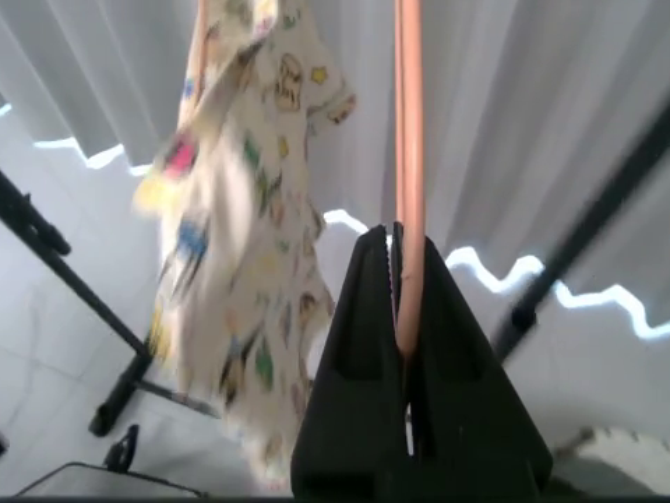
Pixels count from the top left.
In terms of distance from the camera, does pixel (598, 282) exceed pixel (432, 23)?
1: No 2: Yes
2
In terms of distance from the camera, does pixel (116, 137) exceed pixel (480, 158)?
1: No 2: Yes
2
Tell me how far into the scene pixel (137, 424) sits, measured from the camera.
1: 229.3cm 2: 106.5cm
2
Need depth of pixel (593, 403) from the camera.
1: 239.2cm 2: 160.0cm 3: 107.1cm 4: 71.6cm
3
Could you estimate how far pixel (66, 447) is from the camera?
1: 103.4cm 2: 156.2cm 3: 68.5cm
1
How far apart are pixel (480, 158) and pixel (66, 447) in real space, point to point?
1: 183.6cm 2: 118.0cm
2
